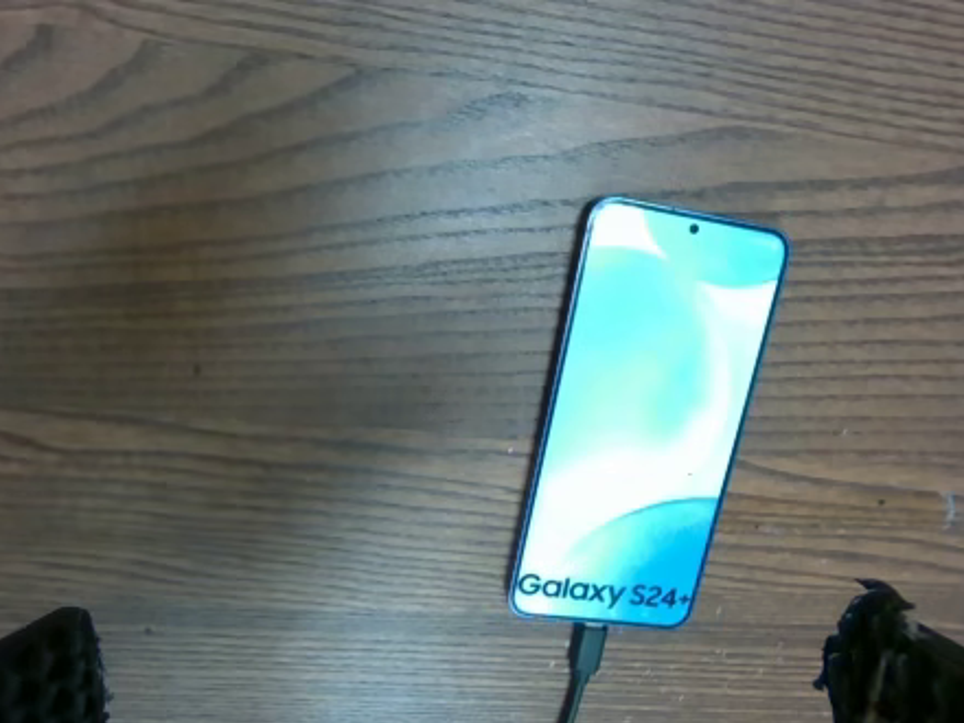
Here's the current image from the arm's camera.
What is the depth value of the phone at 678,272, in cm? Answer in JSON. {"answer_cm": 24.7}
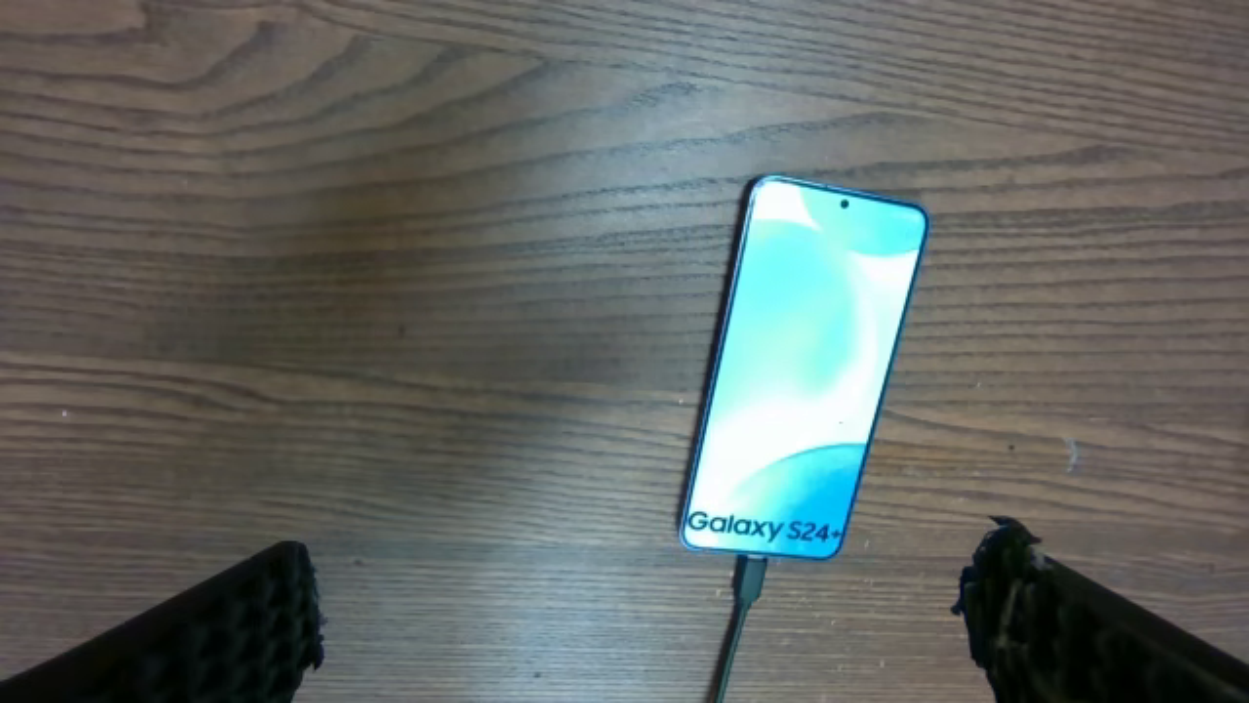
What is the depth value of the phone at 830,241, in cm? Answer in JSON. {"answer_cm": 24.7}
